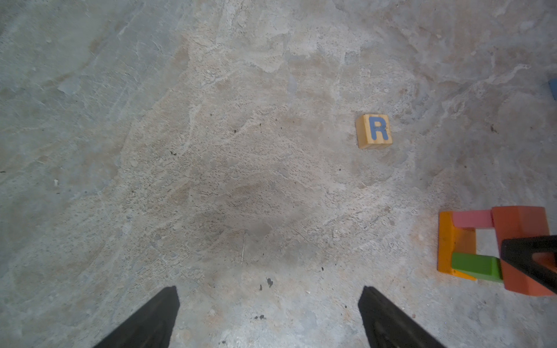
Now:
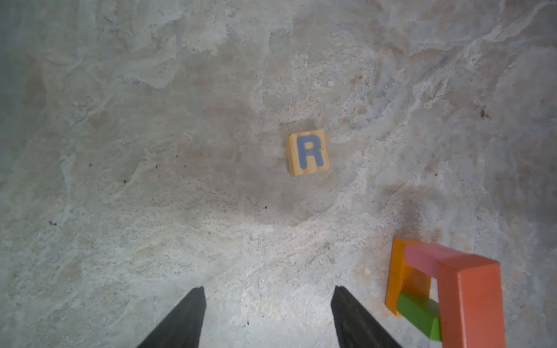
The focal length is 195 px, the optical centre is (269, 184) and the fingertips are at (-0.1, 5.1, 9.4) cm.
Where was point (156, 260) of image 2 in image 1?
[251, 198]
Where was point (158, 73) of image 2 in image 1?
[269, 63]
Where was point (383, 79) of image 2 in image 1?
[421, 94]
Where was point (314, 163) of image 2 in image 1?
[381, 137]
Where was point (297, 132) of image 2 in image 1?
[368, 114]
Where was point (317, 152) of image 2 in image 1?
[383, 130]
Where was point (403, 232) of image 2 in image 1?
[446, 208]
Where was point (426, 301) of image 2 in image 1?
[477, 255]
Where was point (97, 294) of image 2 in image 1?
[197, 219]
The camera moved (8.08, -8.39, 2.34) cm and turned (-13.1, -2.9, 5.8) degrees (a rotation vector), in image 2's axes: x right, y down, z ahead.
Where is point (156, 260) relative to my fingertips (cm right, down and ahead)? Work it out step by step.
Match in image 1: (251, 198)
Lens distortion: small
Corrected for the turn = (251, 198) rotated by (13.1, 2.9, -5.8) degrees = (260, 155)
Parallax in y = 155 - 260 = -105 px
Pixels from centre = 155 - 184 = -29 px
Depth = (focal length · move down - pixels from centre · move ahead) / parallax = (195 · (-8.39) - (-29) · 2.34) / (-105) = (-1636.05 - (-67.86)) / (-105) = -1568.19 / (-105) = 14.9 cm
Right of the camera ≈ -8.6 cm
Down from the camera ≈ 5.4 cm
Offset = (right, down, depth) - fingertips = (-8.6, 5.4, 14.9) - (-0.1, 5.1, 9.4) = (-8.5, 0.3, 5.5) cm
Between the fingers? no
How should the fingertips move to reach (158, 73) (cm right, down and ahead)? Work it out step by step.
Match in image 1: (269, 63)
Lens distortion: small
Corrected for the turn = (269, 63) rotated by (13.1, 2.9, -5.8) degrees = (263, -10)
Parallax in x = 263 - 158 = 105 px
Pixels from centre = 263 - 269 = -6 px
Depth = (focal length · move right - pixels from centre · move ahead) / parallax = (195 · 8.08 - (-6) · 2.34) / 105 = (1575.6 - (-14.04)) / 105 = 1589.64 / 105 = 15.1 cm
Right of the camera ≈ -8.5 cm
Down from the camera ≈ -8.1 cm
Offset = (right, down, depth) - fingertips = (-8.5, -8.1, 15.1) - (-0.1, 5.1, 9.4) = (-8.4, -13.2, 5.7) cm
Between the fingers? no
